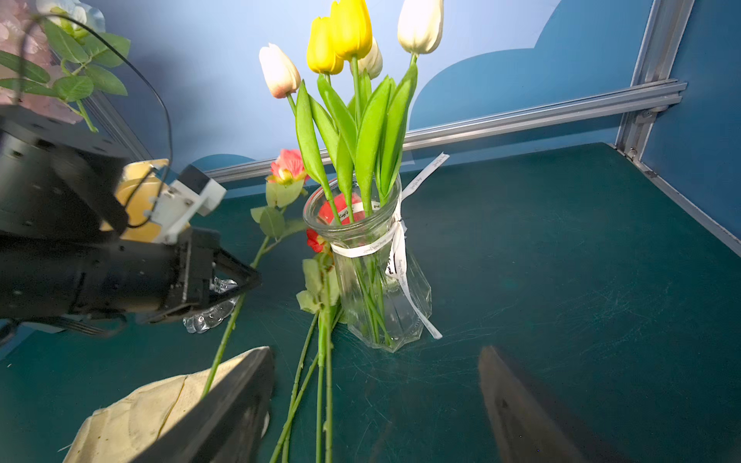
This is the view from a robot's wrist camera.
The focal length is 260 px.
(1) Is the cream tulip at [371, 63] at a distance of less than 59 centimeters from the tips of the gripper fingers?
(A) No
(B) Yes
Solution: B
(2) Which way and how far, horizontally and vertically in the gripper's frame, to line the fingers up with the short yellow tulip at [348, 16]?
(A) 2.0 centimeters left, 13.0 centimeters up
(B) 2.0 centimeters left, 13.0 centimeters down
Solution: A
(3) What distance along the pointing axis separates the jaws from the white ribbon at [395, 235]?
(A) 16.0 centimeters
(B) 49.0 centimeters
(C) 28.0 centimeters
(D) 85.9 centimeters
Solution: A
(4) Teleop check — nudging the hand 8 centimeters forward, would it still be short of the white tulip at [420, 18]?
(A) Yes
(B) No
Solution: A
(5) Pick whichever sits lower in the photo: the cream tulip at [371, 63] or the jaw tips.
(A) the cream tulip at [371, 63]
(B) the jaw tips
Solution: B
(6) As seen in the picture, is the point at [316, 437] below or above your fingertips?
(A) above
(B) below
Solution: B
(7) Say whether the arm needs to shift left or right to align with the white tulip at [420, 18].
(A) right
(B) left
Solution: A
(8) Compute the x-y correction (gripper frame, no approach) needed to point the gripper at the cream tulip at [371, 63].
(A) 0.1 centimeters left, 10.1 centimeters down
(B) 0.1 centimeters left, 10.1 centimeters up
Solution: B
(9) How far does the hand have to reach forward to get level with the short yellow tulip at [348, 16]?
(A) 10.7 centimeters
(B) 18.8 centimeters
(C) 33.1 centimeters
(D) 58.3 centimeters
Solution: B
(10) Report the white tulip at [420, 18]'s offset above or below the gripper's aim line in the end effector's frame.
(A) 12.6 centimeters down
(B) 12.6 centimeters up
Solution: B
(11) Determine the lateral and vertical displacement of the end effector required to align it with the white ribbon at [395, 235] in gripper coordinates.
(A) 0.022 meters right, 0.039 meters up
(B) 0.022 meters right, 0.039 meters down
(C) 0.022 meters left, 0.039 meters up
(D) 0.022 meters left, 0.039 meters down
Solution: B
